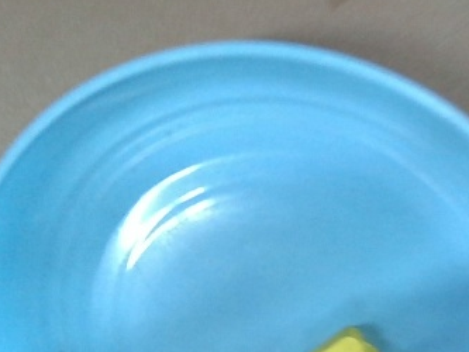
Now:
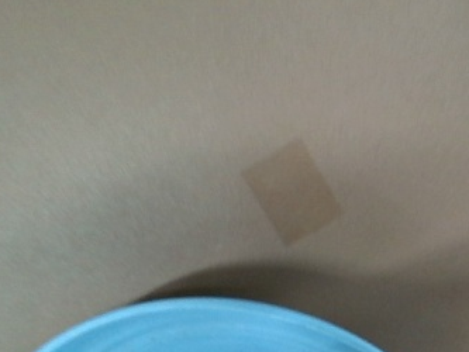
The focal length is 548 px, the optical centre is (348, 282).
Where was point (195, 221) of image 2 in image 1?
out of view
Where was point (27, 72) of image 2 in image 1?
out of view
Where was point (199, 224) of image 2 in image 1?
out of view
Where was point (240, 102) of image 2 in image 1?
out of view
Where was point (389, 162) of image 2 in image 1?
out of view
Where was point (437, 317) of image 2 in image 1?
out of view
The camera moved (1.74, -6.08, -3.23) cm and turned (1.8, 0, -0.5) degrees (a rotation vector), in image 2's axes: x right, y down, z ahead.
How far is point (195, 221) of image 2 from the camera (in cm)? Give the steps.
In image 1: out of view, so can't triangulate
Estimated depth ≈ 19.0 cm
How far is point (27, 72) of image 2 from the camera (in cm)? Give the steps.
In image 1: out of view, so can't triangulate
Estimated depth ≈ 17.8 cm
